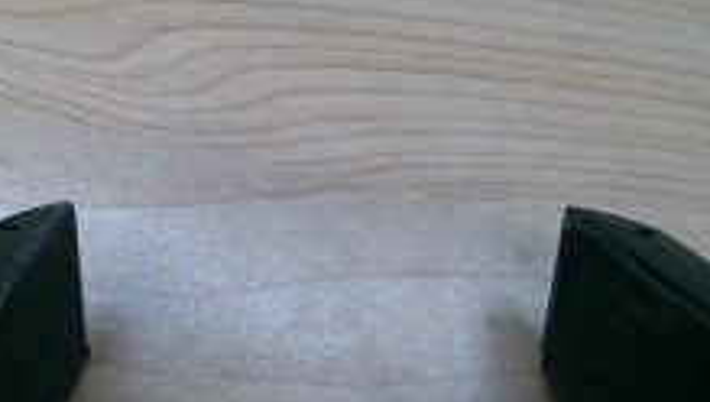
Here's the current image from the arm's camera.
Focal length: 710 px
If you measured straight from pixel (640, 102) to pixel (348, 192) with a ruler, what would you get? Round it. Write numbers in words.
six centimetres
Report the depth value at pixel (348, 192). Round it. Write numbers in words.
thirteen centimetres
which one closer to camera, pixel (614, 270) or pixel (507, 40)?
pixel (614, 270)
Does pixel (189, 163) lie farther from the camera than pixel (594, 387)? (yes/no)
yes
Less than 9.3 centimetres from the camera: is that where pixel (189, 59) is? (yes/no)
no
